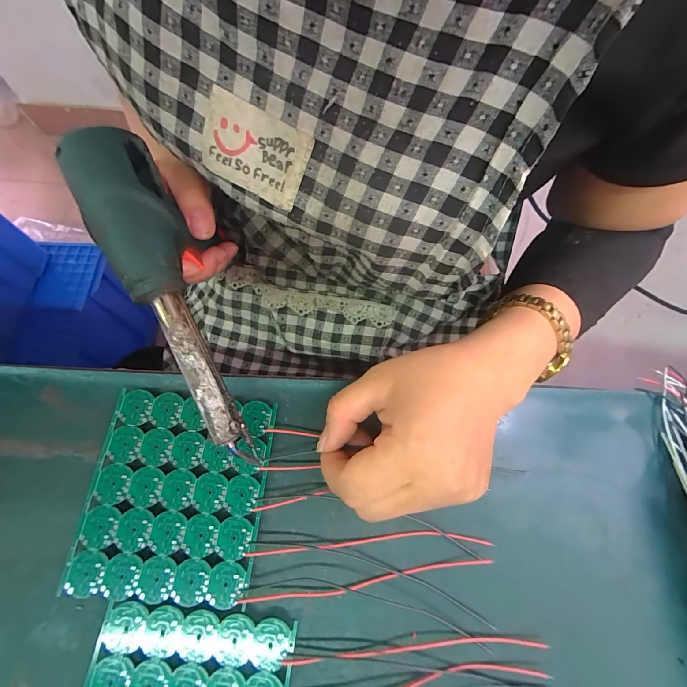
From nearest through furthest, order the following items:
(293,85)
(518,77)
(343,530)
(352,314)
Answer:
(518,77) < (293,85) < (343,530) < (352,314)

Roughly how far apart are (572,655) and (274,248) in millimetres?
315

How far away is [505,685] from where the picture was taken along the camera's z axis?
0.568 feet

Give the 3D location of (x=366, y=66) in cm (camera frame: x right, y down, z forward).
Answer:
(1.0, -11.9, 14.3)

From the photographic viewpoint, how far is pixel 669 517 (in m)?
0.209

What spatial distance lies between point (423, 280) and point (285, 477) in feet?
0.484

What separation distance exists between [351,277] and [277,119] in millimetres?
113

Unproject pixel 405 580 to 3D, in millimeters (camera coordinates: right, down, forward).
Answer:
(35, 133, 186)

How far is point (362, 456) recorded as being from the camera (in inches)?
6.20

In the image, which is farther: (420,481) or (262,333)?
(262,333)

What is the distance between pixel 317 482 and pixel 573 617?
160 mm

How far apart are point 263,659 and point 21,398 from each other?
209 mm

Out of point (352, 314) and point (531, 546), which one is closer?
point (531, 546)

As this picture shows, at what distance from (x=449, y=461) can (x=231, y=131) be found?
196 millimetres

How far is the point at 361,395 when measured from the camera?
0.599ft

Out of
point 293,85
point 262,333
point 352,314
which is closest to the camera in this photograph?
point 293,85

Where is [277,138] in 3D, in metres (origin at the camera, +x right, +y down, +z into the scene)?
(-0.034, -0.104, 0.169)

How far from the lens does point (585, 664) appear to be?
0.583ft

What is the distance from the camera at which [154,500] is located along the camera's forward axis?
18.7 cm

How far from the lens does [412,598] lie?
7.25 inches

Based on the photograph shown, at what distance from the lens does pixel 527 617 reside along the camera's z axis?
0.598 feet

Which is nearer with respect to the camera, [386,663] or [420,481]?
[420,481]

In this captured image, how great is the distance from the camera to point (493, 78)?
0.127 meters
